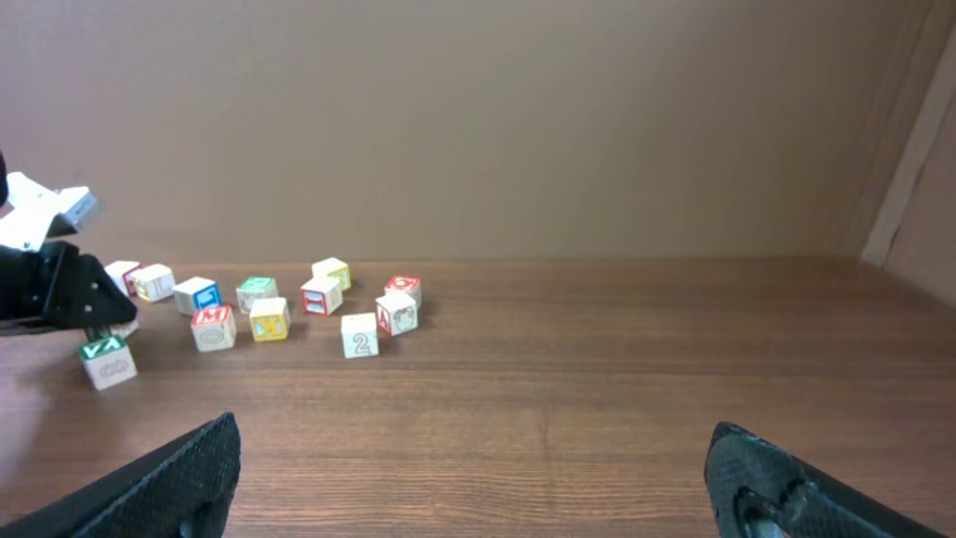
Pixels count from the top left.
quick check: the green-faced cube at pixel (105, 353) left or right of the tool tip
My answer: left.
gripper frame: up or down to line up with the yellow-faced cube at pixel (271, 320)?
Go down.
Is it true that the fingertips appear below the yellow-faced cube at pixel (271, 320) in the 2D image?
Yes.
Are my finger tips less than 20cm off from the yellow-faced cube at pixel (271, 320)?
No.
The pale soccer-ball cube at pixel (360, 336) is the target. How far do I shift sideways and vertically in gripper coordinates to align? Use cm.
Move 10.2cm to the left and 16.4cm down.
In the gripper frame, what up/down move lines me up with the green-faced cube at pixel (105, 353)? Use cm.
It's 15.7cm down.
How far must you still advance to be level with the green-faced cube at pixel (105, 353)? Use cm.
25.6cm from the fingertips.
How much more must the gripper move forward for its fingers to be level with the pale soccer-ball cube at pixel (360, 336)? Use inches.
11.6in in the pointing direction.
